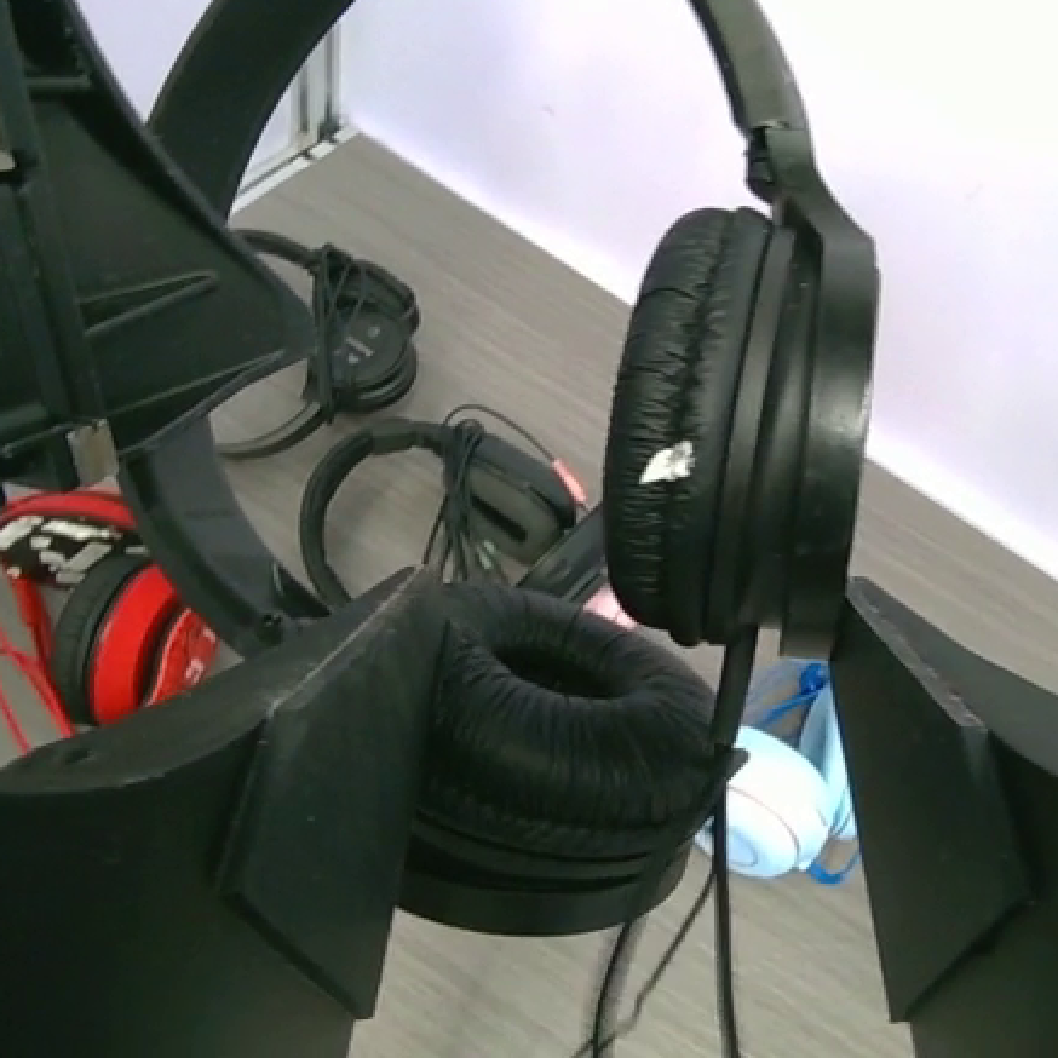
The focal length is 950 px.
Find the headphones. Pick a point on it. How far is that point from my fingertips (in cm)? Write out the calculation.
Where the fingertips would meet: pixel (632, 590), depth ≈ 14.9 cm
Headphones: pixel (364, 366), depth ≈ 60.8 cm
Forward = object depth − fingertip depth = 60.8 − 14.9 = 45.9 cm
Right of the fingertips ≈ -18.1 cm
Down from the fingertips ≈ -8.8 cm
Distance = √(forward² + right² + down²) = √(45.9² + (-18.1)² + (-8.8)²) = 50.1 cm
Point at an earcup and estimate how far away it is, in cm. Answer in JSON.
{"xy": [681, 361], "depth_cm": 13.4}
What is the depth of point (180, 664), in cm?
47.7
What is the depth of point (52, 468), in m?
0.141
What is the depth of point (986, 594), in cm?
71.9
